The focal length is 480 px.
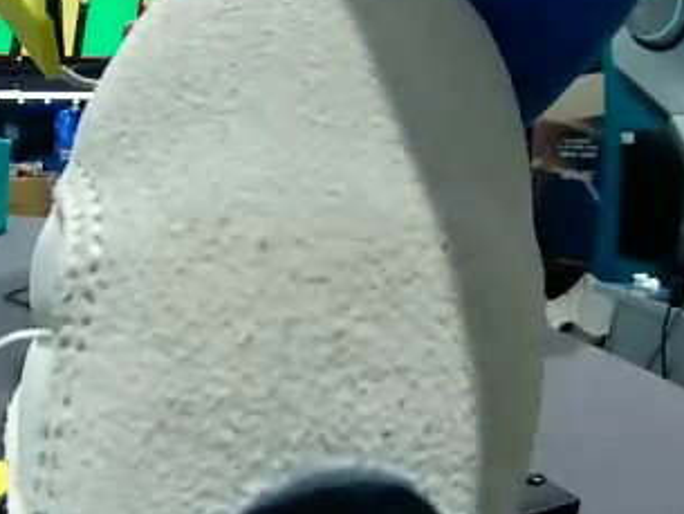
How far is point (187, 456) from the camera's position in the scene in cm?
4.1

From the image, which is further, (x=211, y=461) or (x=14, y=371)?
(x=14, y=371)

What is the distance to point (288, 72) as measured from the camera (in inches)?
1.94

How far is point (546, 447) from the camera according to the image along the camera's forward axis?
0.639 feet

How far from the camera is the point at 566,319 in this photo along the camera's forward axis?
2066 millimetres

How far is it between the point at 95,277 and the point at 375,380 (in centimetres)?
3.0

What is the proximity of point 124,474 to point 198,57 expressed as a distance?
0.150ft

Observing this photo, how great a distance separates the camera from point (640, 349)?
100.3cm

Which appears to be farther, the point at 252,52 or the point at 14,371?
the point at 14,371

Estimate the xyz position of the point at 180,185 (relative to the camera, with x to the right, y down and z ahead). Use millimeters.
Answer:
(-16, -8, 46)

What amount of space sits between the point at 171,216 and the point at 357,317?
0.84 inches

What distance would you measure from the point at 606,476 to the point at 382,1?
0.204 meters

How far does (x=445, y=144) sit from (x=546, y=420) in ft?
0.722

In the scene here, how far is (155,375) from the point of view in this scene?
0.139 ft

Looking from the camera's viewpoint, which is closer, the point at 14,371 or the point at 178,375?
the point at 178,375

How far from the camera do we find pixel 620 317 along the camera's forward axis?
3.566ft

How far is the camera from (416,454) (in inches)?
1.81

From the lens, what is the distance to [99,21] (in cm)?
414.8

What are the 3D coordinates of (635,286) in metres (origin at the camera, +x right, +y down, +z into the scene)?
(0.841, 0.064, 1.156)

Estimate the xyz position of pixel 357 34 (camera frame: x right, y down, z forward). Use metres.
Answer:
(0.003, -0.026, 0.052)

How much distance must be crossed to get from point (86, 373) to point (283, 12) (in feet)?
0.150
